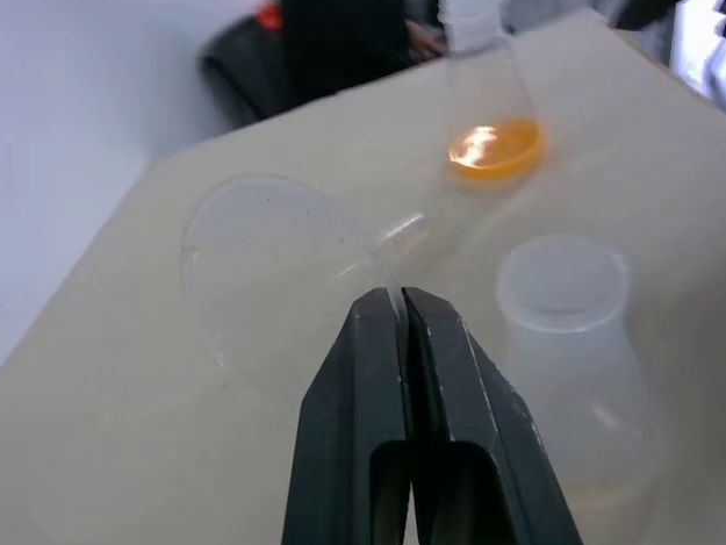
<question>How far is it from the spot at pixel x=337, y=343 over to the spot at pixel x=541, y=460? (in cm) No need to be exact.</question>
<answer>3 cm.</answer>
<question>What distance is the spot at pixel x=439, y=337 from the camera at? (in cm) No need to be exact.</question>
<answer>7 cm.</answer>
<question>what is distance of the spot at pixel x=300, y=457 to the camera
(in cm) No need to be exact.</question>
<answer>6 cm.</answer>
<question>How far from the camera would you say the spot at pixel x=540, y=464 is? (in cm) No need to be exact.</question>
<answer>6 cm.</answer>
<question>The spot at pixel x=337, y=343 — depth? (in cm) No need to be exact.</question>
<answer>7 cm.</answer>
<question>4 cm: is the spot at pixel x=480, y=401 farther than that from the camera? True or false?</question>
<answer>True.</answer>
